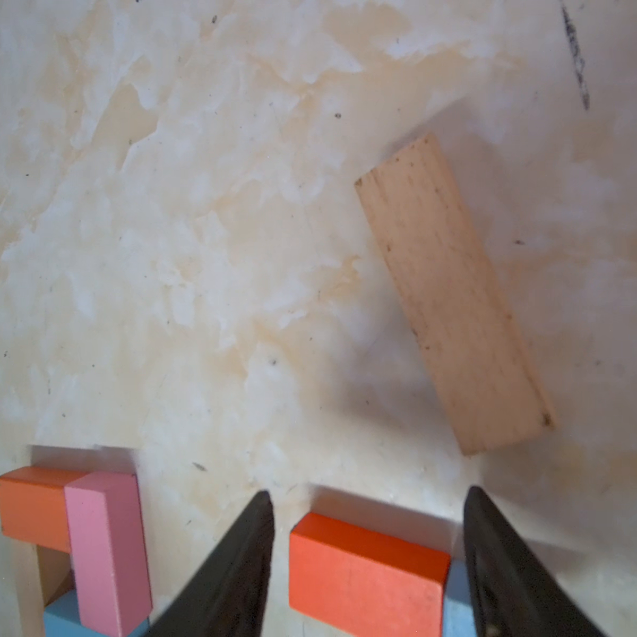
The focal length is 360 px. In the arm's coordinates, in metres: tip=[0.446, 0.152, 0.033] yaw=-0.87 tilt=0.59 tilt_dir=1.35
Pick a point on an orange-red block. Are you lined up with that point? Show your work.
Orange-red block: pixel (367, 568)
Where the gripper would land: (388, 481)
Error right in the picture ≈ -0.002 m
Error up in the picture ≈ -0.019 m
Picture right, in the arm's axes = (cos(yaw), sin(yaw)) = (cos(-0.87), sin(-0.87)) = (0.645, -0.764)
Picture up, in the arm's axes = (-sin(yaw), cos(yaw)) = (0.764, 0.645)
Move = error right × picture right + error up × picture up = -0.002 × (0.645, -0.764) + (-0.019) × (0.764, 0.645) = (-0.016, -0.011) m
Target = tip + move = (0.446, 0.152) + (-0.016, -0.011) = (0.430, 0.141) m
Distance to move = √((-0.016)² + (-0.011)²) = 0.019 m
Lined up (within 0.02 m)? 0.019 < 0.02, so yes
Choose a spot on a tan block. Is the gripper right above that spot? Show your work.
Tan block: pixel (450, 297)
Where the gripper would land: (388, 481)
Error right in the picture ≈ 0.022 m
Error up in the picture ≈ 0.055 m
Picture right, in the arm's axes = (cos(yaw), sin(yaw)) = (cos(-0.87), sin(-0.87)) = (0.645, -0.764)
Picture up, in the arm's axes = (-sin(yaw), cos(yaw)) = (0.764, 0.645)
Move = error right × picture right + error up × picture up = 0.022 × (0.645, -0.764) + 0.055 × (0.764, 0.645) = (0.056, 0.019) m
Target = tip + move = (0.446, 0.152) + (0.056, 0.019) = (0.502, 0.171) m
Distance to move = √(0.056² + 0.019²) = 0.059 m
Lined up (within 0.02 m)? 0.059 ≥ 0.02, so no
